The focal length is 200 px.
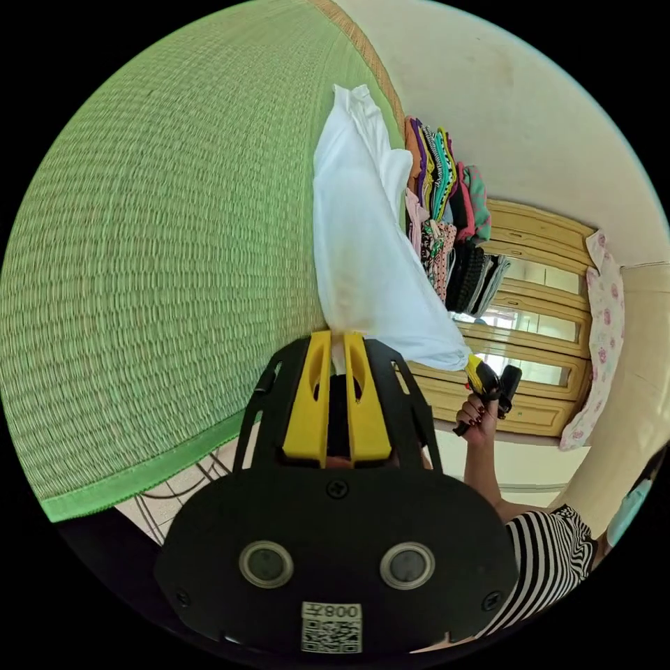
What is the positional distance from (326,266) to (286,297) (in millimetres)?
50

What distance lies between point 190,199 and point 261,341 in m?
0.096

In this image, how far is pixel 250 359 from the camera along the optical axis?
0.120 metres

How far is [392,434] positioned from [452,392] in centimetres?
169.6

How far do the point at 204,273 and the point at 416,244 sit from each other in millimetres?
677

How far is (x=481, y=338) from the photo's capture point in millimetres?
1265

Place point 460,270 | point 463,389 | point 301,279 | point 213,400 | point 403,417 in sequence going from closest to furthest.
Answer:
point 403,417, point 213,400, point 301,279, point 460,270, point 463,389

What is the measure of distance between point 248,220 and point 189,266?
48 millimetres

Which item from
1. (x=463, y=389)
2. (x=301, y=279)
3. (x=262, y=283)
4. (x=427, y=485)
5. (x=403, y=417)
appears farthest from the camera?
(x=463, y=389)

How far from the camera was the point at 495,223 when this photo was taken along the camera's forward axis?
1004 mm

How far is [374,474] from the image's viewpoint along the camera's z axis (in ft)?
0.165

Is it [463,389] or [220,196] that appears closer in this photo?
[220,196]

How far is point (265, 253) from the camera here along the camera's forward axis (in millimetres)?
117

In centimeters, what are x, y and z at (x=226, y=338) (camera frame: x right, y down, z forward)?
(-6.4, -0.2, 10.2)

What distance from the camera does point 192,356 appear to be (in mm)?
85

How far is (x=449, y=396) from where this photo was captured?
145.0 cm

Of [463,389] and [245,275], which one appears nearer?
[245,275]

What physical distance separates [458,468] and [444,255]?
1.858 m

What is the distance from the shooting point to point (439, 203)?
2.113 feet

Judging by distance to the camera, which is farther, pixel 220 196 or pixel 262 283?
pixel 262 283

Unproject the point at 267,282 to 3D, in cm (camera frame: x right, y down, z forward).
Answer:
(-4.7, -4.0, 12.3)

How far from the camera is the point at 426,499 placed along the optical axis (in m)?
0.042

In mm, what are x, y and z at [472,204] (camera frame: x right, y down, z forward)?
(738, -749, 763)
